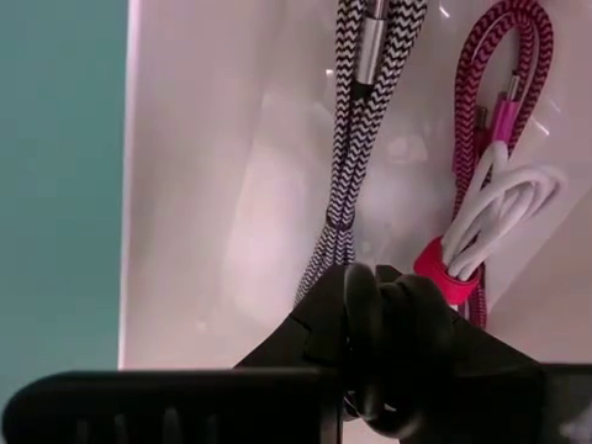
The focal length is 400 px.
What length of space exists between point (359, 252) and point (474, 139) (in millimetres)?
65

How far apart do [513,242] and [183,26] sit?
14.2 cm

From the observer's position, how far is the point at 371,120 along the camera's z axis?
0.396 ft

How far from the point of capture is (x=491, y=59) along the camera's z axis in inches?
4.58

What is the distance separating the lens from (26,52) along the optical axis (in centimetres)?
15.2

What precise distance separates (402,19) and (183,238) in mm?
127

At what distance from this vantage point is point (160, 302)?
210 mm

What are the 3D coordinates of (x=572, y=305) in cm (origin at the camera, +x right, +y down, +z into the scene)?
(9.2, 2.8, 12.5)

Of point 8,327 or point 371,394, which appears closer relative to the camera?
point 371,394

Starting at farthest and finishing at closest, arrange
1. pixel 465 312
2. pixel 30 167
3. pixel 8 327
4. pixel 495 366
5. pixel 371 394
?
pixel 8 327 > pixel 30 167 > pixel 465 312 > pixel 371 394 > pixel 495 366

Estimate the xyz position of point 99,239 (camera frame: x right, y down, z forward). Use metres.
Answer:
(-0.091, 0.008, 0.195)

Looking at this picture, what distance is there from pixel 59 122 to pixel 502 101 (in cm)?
16.3

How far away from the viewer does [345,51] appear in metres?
0.113

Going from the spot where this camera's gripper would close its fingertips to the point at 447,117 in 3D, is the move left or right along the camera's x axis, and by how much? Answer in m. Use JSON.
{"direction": "right", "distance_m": 0.031}

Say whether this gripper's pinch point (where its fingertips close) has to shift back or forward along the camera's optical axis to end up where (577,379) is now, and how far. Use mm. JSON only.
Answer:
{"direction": "back", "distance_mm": 74}

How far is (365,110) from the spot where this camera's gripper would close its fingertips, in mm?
52

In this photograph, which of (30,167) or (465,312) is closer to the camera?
(465,312)

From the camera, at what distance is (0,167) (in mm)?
184

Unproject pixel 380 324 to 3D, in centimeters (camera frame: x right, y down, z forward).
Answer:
(1.7, 2.1, 8.2)

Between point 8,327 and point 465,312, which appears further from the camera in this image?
point 8,327

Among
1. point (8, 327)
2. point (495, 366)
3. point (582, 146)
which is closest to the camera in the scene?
point (495, 366)

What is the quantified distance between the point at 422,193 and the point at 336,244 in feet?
0.124

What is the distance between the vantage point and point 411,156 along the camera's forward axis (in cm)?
14.0

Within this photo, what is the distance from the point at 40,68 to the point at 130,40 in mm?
41

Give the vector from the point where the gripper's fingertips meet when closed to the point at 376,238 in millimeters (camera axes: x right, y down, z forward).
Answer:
(13, -11, 54)

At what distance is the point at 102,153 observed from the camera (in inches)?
6.66

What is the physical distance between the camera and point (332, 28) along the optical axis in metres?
0.123
